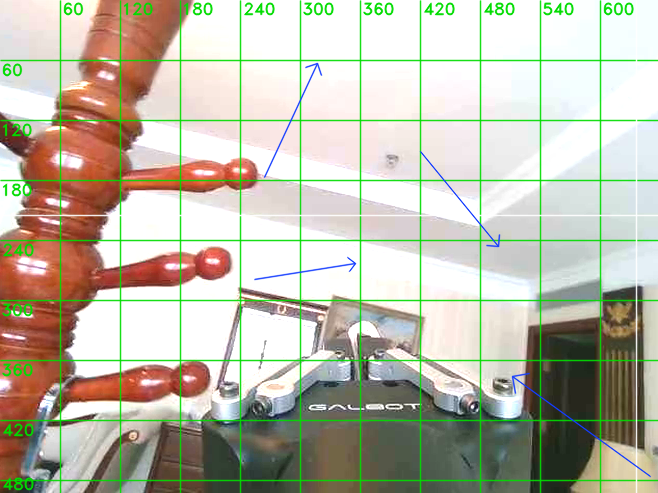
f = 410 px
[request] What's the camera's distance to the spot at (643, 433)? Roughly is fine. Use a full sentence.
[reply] The spot at (643, 433) is at a depth of 2.3 metres.
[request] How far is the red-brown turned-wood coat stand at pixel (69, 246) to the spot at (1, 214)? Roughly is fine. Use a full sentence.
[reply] Going straight from the red-brown turned-wood coat stand at pixel (69, 246) to the spot at (1, 214) covers 3.9 metres.
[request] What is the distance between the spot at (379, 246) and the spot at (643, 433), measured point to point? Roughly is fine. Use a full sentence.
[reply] Measured point to point, the spot at (379, 246) and the spot at (643, 433) are 2.2 metres apart.
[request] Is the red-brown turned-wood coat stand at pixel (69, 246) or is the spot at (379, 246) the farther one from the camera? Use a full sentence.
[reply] Of the pair the red-brown turned-wood coat stand at pixel (69, 246) and the spot at (379, 246), the one farther out is the spot at (379, 246).
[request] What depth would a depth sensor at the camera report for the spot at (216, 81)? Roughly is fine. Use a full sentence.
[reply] The photo places the spot at (216, 81) at a depth of 2.0 metres.
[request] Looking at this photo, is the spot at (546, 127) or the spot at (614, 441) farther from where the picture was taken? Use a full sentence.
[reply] Comparing how far the spot at (546, 127) and the spot at (614, 441) are from the camera, the farther is the spot at (614, 441).
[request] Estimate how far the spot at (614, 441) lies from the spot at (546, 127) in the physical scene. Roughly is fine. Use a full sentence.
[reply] The distance separating the spot at (546, 127) and the spot at (614, 441) is roughly 2.0 metres.
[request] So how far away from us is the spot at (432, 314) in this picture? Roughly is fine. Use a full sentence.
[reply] Relative to the camera, the spot at (432, 314) sits at a depth of 3.6 metres.
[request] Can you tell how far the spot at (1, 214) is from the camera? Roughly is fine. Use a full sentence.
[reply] The camera is separated from the spot at (1, 214) by 3.3 metres.
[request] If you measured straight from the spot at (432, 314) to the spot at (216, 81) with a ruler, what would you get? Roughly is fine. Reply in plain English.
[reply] Straight-line distance, the spot at (432, 314) to the spot at (216, 81): 2.6 metres.
